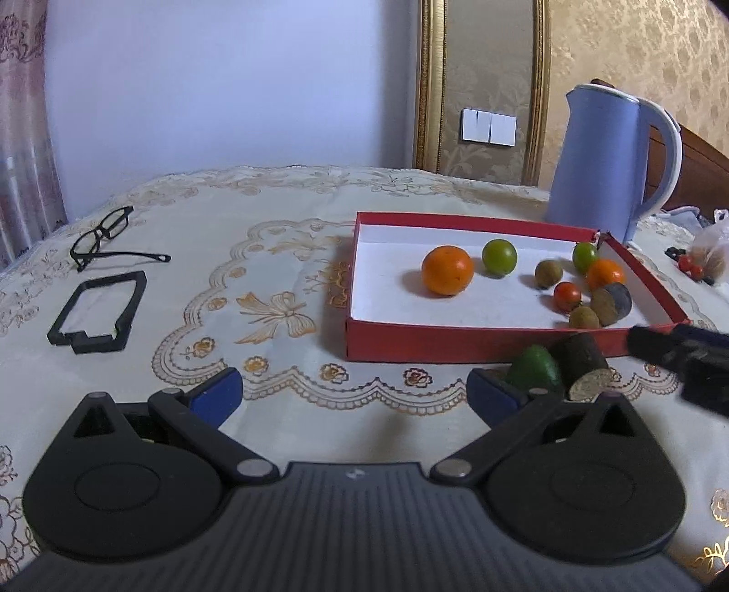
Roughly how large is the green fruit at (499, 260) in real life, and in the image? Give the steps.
Actual size ≈ 3.7 cm
Endpoints: (499, 238), (499, 278)
Size in pixels = 278 − 238 = 40 px
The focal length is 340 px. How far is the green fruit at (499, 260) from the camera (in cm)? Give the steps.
Distance = focal length × actual size / size in pixels = 340 × 3.7 / 40 = 31.4 cm
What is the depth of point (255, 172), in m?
0.64
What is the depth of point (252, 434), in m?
0.17
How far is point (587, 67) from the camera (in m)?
0.75
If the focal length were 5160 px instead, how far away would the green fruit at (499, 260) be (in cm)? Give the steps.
Distance = focal length × actual size / size in pixels = 5160 × 3.7 / 40 = 477.3 cm
